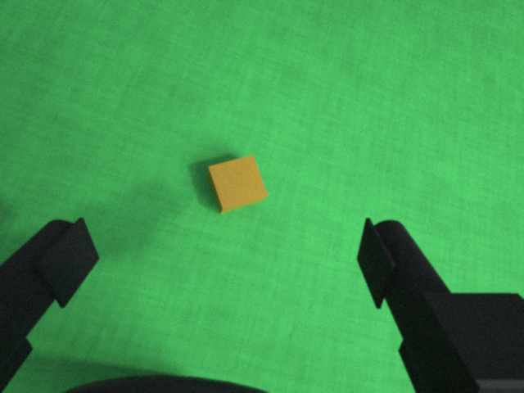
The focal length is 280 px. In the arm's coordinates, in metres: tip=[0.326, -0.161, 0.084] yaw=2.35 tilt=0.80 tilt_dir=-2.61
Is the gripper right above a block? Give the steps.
Block: pixel (236, 183)
Going straight down, the gripper lands at: (209, 249)
Gap right in the image ≈ 0.016 m
Gap up in the image ≈ 0.046 m
Image right, in the arm's axes = (cos(yaw), sin(yaw)) = (cos(2.35), sin(2.35)) = (-0.703, 0.711)
Image up, in the arm's axes = (-sin(yaw), cos(yaw)) = (-0.711, -0.703)
Move = gap right · image right + gap up · image up = 0.016 · (-0.703, 0.711) + 0.046 · (-0.711, -0.703) = (-0.044, -0.021) m
Target = tip + move = (0.326, -0.161) + (-0.044, -0.021) = (0.282, -0.182) m
Distance to move = √((-0.044)² + (-0.021)²) = 0.049 m
Lined up (within 0.02 m)? 0.049 ≥ 0.02, so no
